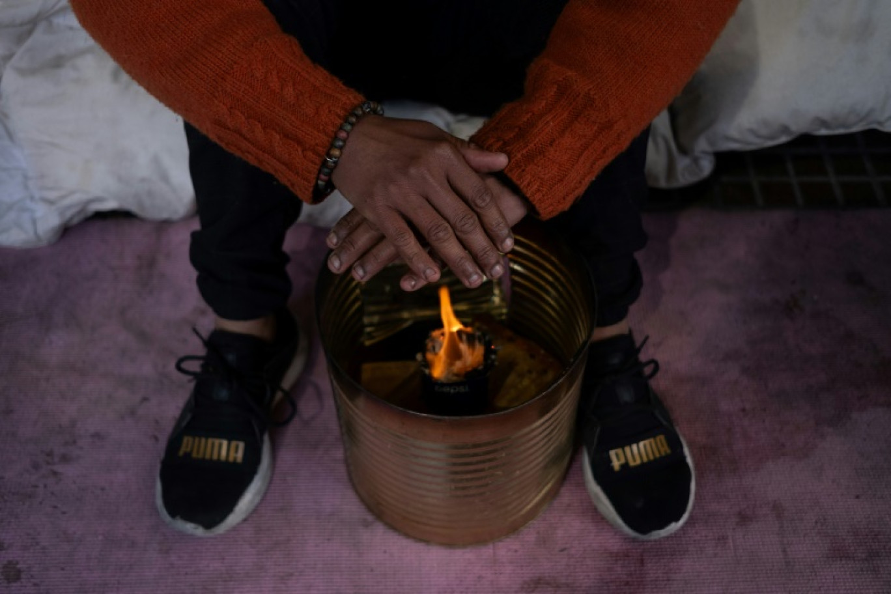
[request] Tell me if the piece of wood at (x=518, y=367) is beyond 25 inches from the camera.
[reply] yes
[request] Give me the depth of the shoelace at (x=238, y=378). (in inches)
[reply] The shoelace at (x=238, y=378) is at a depth of 41.9 inches.
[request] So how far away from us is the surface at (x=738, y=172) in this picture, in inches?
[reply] The surface at (x=738, y=172) is at a depth of 51.0 inches.
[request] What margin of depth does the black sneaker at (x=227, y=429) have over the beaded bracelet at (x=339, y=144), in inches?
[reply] From the camera, the black sneaker at (x=227, y=429) is more distant than the beaded bracelet at (x=339, y=144) by 7.2 inches.
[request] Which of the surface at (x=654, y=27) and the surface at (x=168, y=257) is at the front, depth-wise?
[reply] Measured from the camera, the closer of the surface at (x=654, y=27) and the surface at (x=168, y=257) is the surface at (x=654, y=27).
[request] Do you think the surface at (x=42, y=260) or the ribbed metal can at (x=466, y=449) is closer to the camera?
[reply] Of the surface at (x=42, y=260) and the ribbed metal can at (x=466, y=449), the one in front from the camera's view is the ribbed metal can at (x=466, y=449).
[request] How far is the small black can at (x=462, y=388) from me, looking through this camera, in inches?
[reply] In camera coordinates, the small black can at (x=462, y=388) has a depth of 37.4 inches.
